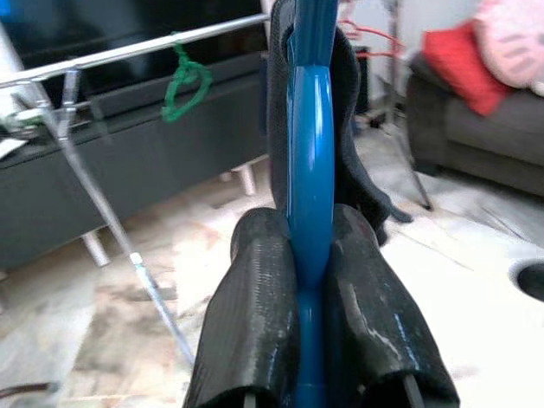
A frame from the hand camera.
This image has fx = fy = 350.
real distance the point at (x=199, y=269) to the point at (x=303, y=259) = 129.2 centimetres
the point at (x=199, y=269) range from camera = 131.3 centimetres
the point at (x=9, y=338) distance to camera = 116.6 centimetres
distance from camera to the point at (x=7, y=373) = 104.9 centimetres
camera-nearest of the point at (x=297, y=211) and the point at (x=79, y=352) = the point at (x=297, y=211)
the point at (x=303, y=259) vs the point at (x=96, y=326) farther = the point at (x=96, y=326)
